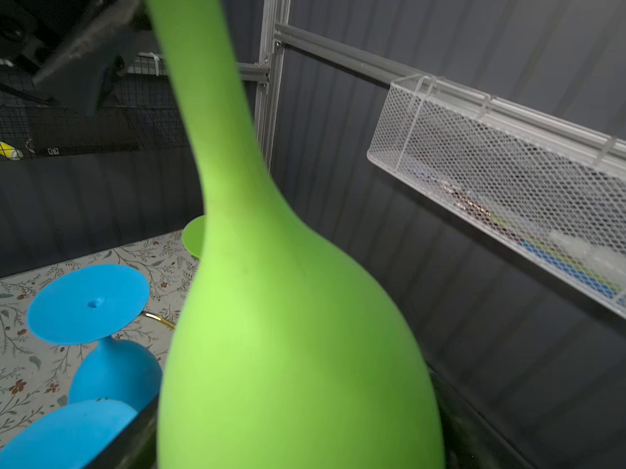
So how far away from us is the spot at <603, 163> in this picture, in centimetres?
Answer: About 33.1cm from the camera.
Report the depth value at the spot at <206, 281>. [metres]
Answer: It's about 0.061m away.
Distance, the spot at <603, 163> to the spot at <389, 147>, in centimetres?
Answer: Best guess: 24.4cm.
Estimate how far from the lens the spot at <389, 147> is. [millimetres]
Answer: The spot at <389, 147> sits about 414mm away.
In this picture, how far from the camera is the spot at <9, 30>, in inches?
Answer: 4.0in or so.
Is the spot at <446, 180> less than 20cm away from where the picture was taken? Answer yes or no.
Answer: No
